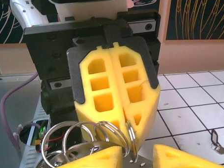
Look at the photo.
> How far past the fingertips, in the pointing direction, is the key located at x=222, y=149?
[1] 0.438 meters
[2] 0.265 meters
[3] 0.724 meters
[2]
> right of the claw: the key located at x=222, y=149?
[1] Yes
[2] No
[1]
